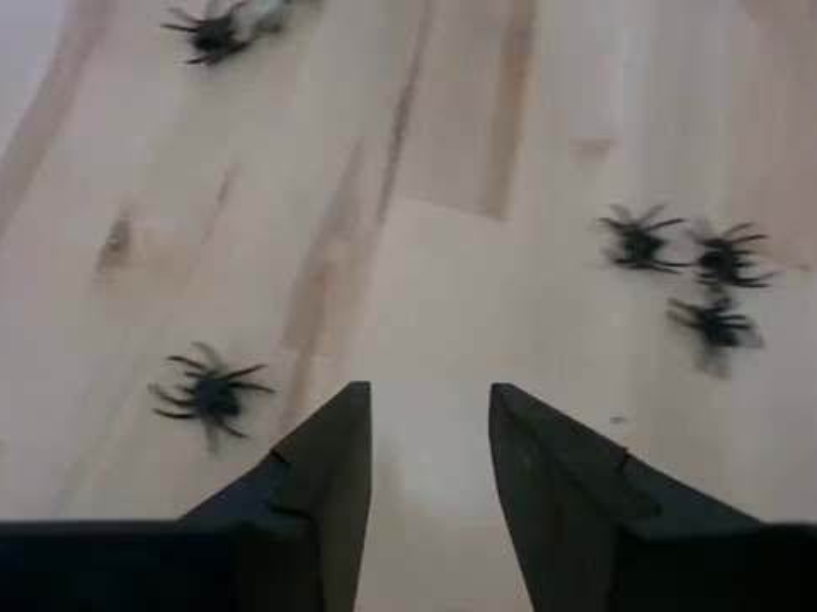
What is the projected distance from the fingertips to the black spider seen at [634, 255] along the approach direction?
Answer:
around 10.0cm
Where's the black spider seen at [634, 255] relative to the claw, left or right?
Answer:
right
